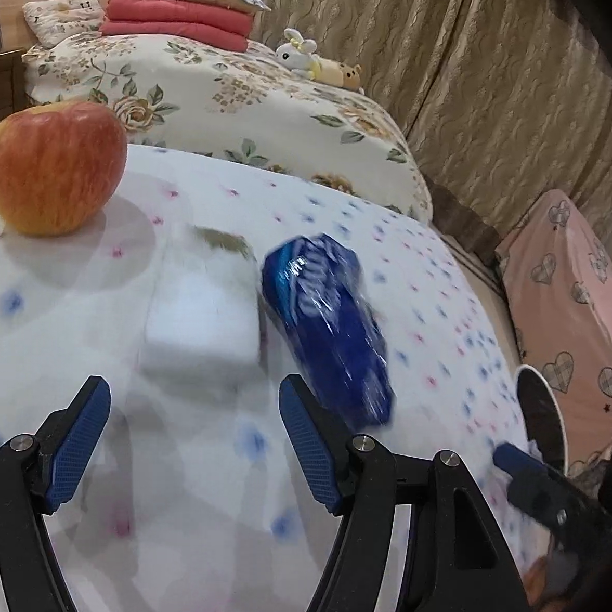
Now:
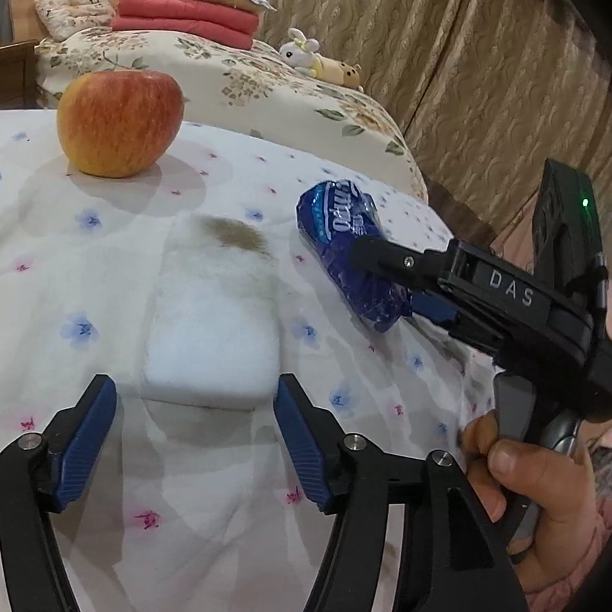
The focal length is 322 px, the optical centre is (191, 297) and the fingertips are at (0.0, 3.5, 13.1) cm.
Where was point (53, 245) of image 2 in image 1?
out of view
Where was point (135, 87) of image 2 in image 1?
[52, 135]
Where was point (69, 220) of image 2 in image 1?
out of view
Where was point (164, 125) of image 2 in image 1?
[92, 177]
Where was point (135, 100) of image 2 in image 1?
[52, 152]
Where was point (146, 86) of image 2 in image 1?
[65, 132]
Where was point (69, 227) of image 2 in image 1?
out of view
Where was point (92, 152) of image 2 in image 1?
[14, 215]
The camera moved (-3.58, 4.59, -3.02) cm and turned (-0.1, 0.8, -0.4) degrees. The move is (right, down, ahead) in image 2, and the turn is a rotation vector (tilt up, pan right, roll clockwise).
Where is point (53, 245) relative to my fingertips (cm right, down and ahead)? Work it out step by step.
Same point in image 1: out of view, so can't triangulate
Depth by eye: about 16.0 cm
Right of the camera: about -7.4 cm
Down from the camera: about -2.8 cm
Offset = (right, down, depth) - fingertips = (-7.4, -2.8, 16.0) - (0.0, 3.5, 13.1) = (-7.4, -6.3, 2.9) cm
Between the fingers? no
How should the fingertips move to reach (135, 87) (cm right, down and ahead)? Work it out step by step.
Same point in image 1: (52, 135)
Lens distortion: too large to triangulate
Depth by eye: about 16.2 cm
Right of the camera: about -3.3 cm
Down from the camera: about -12.7 cm
Offset = (right, down, depth) - fingertips = (-3.3, -12.7, 16.2) - (0.0, 3.5, 13.1) = (-3.3, -16.2, 3.1) cm
Between the fingers? no
